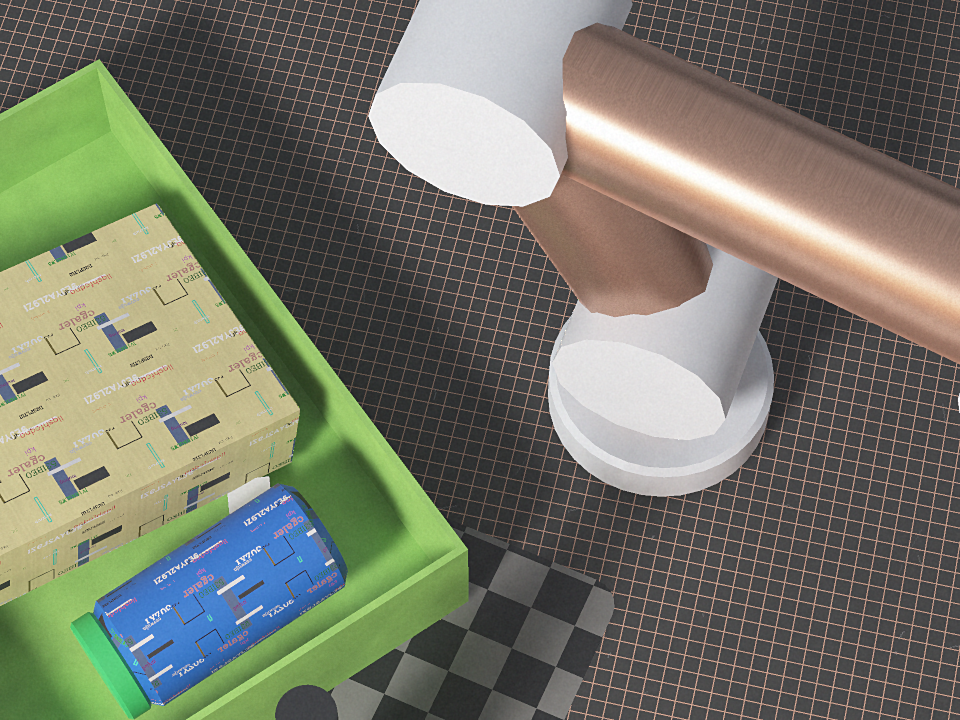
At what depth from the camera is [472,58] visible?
1300 millimetres

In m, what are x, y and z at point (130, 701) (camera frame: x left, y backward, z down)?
(0.193, -1.475, 0.189)

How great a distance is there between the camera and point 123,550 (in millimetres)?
1569

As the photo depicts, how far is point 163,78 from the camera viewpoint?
1.727 m

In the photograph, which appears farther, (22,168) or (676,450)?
(22,168)

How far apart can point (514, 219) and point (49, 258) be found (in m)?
0.298

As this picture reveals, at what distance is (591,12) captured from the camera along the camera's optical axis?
133.6cm

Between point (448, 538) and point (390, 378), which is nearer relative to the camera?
point (448, 538)

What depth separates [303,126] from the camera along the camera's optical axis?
1710mm

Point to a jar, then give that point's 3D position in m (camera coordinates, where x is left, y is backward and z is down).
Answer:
(211,600), at (0.149, -1.477, 0.133)

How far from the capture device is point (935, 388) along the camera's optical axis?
1622mm

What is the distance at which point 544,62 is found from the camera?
1310 millimetres

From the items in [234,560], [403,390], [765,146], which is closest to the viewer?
[765,146]

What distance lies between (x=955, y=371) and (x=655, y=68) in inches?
15.64

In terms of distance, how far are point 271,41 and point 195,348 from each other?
0.281 metres

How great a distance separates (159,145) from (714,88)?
425mm

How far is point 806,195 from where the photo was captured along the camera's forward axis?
1.302 metres

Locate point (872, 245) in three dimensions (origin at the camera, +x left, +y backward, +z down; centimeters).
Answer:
(-19.1, -129.7, -5.6)
